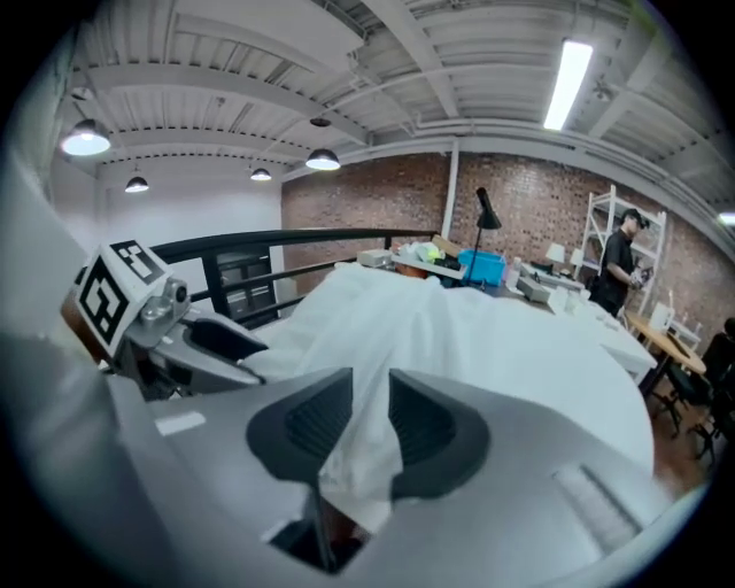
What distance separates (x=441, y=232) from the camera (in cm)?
273.9

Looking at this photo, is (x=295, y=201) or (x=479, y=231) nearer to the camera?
(x=479, y=231)

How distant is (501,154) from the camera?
184.4 centimetres

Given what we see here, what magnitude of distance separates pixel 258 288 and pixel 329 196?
4.21 metres

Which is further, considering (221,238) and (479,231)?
(479,231)

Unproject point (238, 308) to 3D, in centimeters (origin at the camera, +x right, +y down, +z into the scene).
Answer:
(-464.7, 80.0, 522.1)

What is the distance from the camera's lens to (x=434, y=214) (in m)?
2.73

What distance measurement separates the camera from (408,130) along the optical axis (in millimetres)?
2171

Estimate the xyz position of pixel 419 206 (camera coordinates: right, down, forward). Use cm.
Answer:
(88.1, -141.3, 285.3)

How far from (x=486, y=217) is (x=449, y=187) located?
213.9cm

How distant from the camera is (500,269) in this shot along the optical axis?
2.928 feet

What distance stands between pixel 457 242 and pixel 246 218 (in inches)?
235.42

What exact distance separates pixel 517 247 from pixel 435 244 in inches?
75.35

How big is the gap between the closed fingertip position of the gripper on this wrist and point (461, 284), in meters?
0.89

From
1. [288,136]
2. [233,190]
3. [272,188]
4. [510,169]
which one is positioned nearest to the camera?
[510,169]

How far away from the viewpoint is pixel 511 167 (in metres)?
1.82

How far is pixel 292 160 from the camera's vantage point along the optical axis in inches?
178.85

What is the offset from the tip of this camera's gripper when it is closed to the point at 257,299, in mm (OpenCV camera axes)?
(-4181, 450, 5685)

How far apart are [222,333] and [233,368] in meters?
0.07

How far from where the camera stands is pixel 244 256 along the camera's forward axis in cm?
516.2

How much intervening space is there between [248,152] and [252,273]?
13.093 ft

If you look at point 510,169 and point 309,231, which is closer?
point 309,231

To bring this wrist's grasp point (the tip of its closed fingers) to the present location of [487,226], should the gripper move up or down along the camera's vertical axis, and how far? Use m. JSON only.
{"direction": "up", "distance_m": 0.350}

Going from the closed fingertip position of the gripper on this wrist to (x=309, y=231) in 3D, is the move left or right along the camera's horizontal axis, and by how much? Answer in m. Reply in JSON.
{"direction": "left", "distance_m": 0.328}

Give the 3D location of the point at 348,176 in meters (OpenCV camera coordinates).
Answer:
(-0.502, -2.553, 3.630)

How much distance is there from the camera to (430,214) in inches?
109.51

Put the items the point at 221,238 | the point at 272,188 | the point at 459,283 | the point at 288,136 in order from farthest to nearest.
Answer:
1. the point at 272,188
2. the point at 288,136
3. the point at 459,283
4. the point at 221,238
